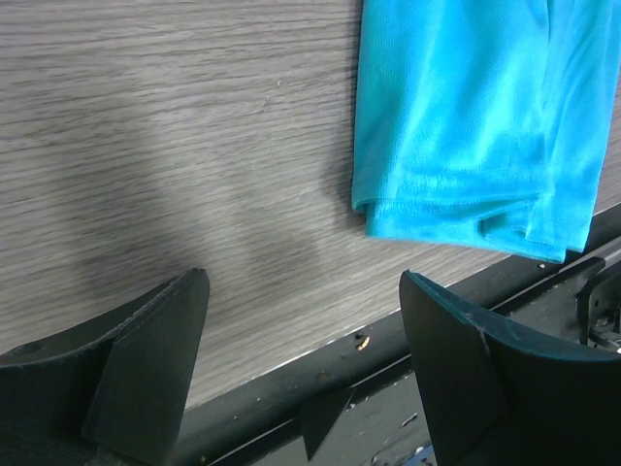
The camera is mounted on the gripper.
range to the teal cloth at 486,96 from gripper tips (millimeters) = 132
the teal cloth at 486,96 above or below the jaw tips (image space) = above
